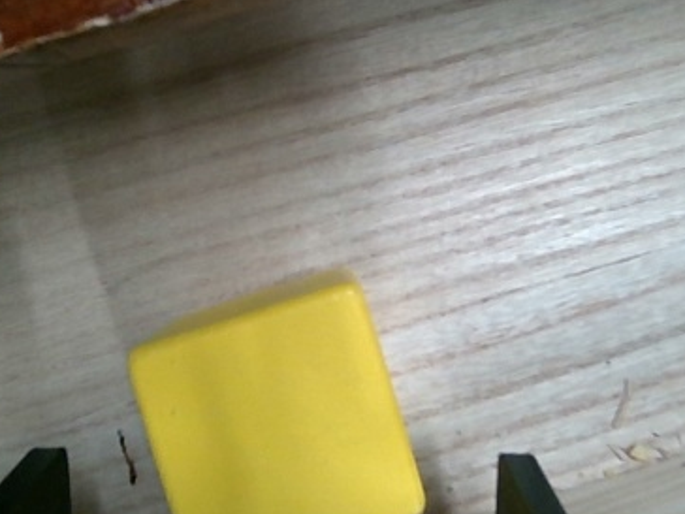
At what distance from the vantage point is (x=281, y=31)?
189mm

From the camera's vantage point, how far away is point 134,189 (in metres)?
0.191

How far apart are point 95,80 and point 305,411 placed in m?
0.105

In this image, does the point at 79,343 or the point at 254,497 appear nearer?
the point at 254,497

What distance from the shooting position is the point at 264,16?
188 millimetres

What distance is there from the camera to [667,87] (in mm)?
193

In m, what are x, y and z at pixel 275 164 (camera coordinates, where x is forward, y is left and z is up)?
(0.192, 0.018, 0.025)

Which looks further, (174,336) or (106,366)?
(106,366)

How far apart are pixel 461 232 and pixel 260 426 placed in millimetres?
79

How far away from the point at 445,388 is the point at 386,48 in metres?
0.092

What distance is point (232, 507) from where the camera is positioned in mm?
147

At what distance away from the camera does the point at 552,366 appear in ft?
0.648

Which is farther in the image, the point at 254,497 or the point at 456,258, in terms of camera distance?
the point at 456,258

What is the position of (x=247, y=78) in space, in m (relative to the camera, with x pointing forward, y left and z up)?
(0.190, 0.025, 0.047)

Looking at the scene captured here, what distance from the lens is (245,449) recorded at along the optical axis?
147 millimetres

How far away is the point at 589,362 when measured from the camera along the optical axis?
0.649 feet

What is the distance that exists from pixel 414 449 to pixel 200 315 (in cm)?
6.8
